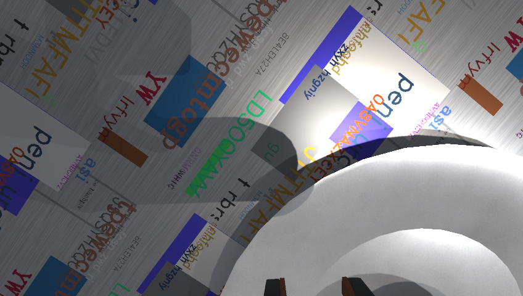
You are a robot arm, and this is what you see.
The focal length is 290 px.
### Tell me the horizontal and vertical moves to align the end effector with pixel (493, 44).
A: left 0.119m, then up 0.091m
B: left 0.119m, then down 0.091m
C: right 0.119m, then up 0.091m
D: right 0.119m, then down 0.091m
C

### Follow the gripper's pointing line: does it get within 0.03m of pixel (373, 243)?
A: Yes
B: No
B

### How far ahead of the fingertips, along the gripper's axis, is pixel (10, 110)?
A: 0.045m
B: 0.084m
B

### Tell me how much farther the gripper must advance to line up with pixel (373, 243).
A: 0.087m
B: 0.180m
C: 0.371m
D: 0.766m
A

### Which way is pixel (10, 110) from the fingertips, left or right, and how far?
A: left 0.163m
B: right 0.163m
A

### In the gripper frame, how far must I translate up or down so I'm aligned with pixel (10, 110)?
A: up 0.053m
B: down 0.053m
A

